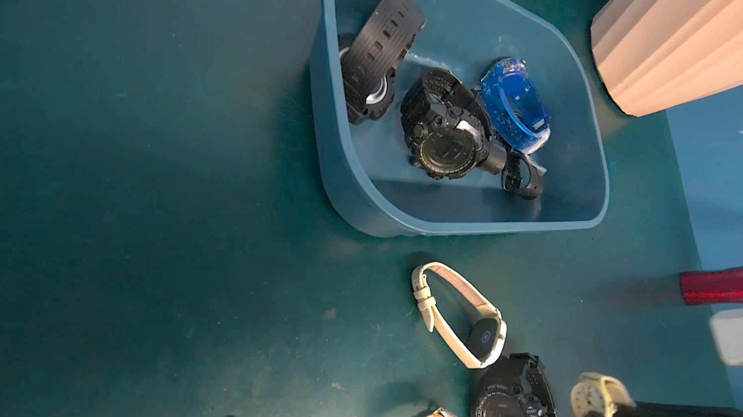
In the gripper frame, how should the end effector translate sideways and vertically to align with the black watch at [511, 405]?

Right by 6.5 centimeters; down by 11.3 centimeters

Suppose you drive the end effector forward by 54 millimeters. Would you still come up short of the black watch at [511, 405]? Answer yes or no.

Yes

